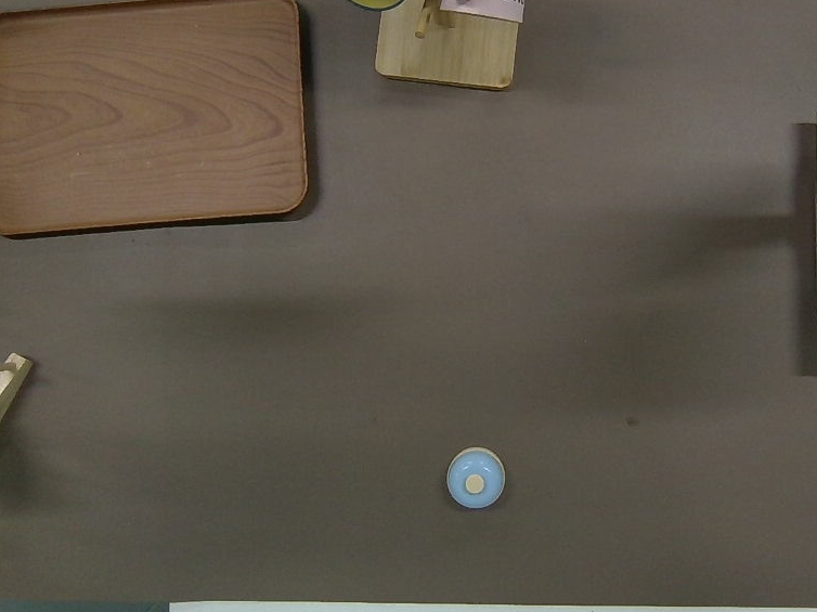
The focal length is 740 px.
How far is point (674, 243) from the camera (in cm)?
85.1
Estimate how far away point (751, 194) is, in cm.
85.9
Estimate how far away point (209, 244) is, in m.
0.85
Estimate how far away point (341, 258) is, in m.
0.85
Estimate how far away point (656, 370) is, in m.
0.84
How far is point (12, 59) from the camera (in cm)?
87.1
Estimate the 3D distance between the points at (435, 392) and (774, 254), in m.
0.42
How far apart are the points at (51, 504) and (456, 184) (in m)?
0.57
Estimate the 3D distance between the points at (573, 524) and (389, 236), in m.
0.38
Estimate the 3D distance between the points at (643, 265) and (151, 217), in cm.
56.4
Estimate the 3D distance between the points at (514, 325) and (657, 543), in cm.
28.7
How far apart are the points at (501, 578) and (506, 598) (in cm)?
2.2
